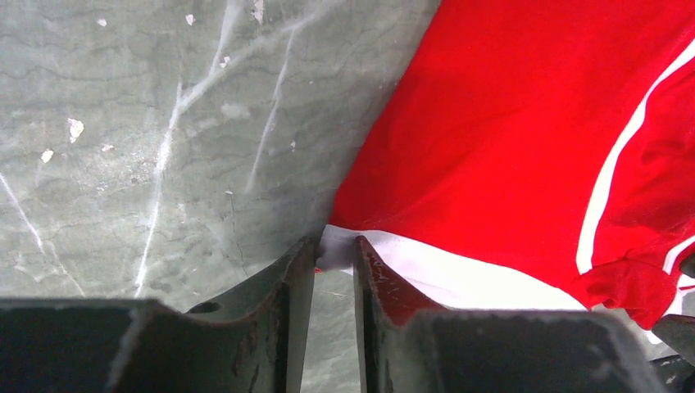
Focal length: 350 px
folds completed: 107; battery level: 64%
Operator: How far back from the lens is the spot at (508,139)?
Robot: roughly 14.8 cm
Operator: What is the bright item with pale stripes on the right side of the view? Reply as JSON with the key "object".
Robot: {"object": "red fabric item with white trim, possibly a garment"}
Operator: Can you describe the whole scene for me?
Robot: A dark two-fingered gripper reaches in from the bottom of the view, with its fingertips at the white edge of a piece of red cloth. The cloth has white bands and is bunched up toward the right. It lies on a grey surface marked with pale streaks and small light flecks.
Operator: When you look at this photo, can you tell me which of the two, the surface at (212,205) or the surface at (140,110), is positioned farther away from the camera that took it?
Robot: the surface at (212,205)
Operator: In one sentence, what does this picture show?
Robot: A robot-style gripper is at the white-trimmed corner of a red cloth lying on a scuffed grey surface.
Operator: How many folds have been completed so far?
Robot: 107 folds
